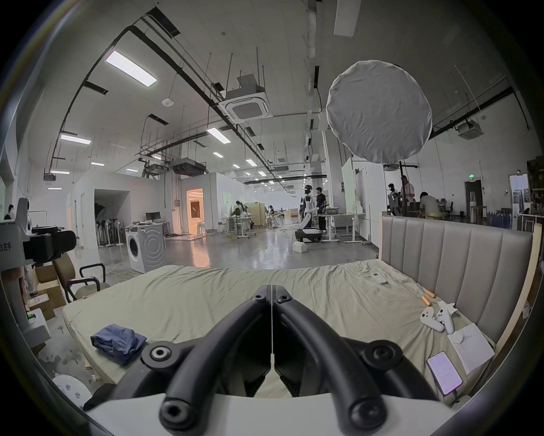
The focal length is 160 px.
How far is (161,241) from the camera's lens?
2526mm

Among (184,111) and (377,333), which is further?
(184,111)

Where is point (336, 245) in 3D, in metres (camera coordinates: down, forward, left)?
(0.648, 3.597, -1.520)

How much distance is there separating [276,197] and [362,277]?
707.0 cm

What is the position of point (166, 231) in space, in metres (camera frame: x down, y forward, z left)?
(0.656, 6.790, 5.194)

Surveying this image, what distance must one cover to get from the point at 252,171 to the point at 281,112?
3.29 m

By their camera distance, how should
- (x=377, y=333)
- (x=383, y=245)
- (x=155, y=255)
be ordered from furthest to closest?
1. (x=155, y=255)
2. (x=383, y=245)
3. (x=377, y=333)

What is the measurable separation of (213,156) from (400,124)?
8.69m

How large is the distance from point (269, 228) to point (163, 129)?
693.0cm

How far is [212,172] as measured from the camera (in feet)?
24.31

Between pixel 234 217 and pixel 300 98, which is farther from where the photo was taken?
pixel 234 217

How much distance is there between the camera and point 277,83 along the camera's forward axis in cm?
419.7

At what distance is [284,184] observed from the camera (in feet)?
25.40

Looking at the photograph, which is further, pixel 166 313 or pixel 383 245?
pixel 383 245

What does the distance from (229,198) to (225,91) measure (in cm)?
506.9

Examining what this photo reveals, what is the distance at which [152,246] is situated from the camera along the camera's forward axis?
2313 mm

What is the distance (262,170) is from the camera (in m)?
8.04

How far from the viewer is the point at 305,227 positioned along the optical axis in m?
4.30

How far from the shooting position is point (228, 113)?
314.3cm

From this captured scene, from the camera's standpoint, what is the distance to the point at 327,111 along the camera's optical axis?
3.446ft

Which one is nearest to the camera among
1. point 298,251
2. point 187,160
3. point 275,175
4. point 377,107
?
point 377,107

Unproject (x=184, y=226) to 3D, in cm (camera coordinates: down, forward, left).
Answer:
(44.7, 735.3, 446.2)

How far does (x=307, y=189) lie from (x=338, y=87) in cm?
350.6
